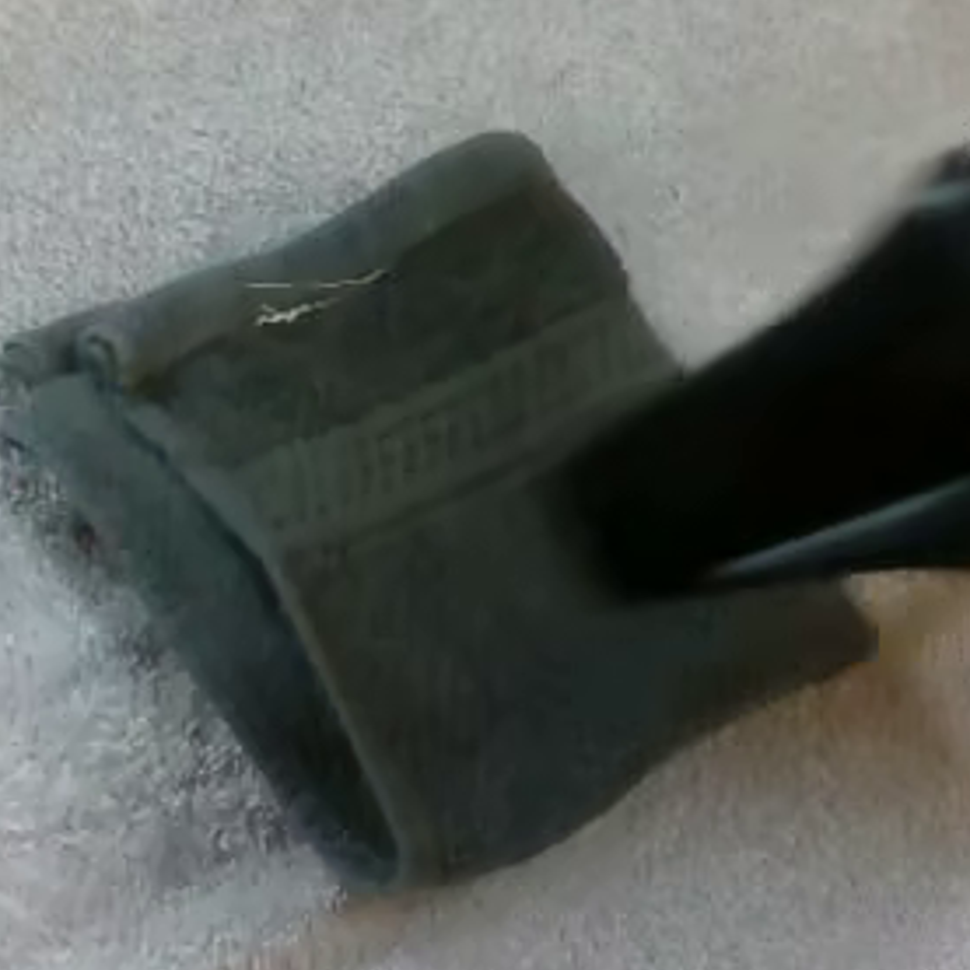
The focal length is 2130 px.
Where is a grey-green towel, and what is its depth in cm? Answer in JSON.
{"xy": [369, 534], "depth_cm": 40.7}
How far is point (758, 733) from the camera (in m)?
0.45
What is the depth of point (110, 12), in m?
0.44
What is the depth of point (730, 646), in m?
0.44
